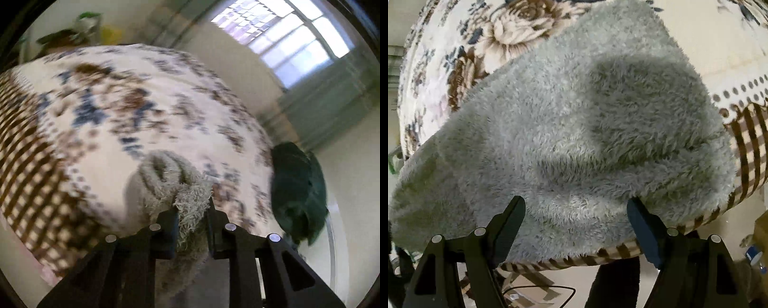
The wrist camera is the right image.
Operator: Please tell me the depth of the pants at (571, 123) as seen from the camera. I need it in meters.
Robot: That's 0.146 meters.
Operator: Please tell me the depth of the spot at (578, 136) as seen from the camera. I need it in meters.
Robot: That's 0.143 meters.
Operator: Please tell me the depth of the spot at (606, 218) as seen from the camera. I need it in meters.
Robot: That's 0.139 meters.
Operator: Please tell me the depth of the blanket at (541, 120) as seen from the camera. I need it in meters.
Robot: That's 0.155 meters.
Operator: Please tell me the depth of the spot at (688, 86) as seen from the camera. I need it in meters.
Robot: That's 0.111 meters.
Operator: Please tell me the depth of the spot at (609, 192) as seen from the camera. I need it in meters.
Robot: That's 0.136 meters.
